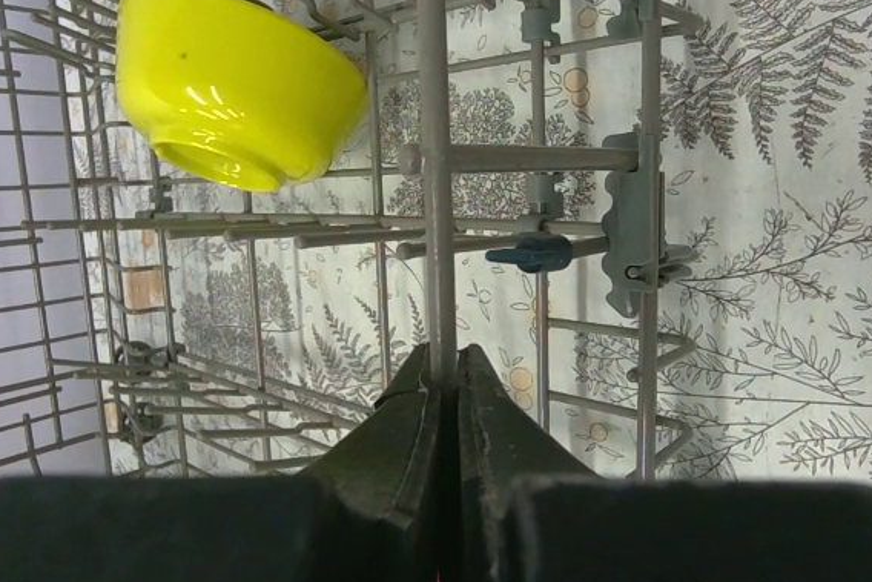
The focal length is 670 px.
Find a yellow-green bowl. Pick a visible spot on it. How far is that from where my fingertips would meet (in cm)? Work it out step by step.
Where the fingertips would meet: pixel (452, 359), depth ~ 14.9 cm
Yellow-green bowl: pixel (240, 89), depth ~ 25.5 cm
Ahead = object depth - fingertip depth = 25.5 - 14.9 = 10.6 cm
Right of the fingertips ~ -8.2 cm
Down from the fingertips ~ -9.1 cm
Total distance = sqrt(ahead**2 + right**2 + down**2) = sqrt(10.6**2 + (-8.2)**2 + (-9.1)**2) = 16.2 cm
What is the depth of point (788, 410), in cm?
22.9
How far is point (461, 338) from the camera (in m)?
0.324
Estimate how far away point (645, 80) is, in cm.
22.3
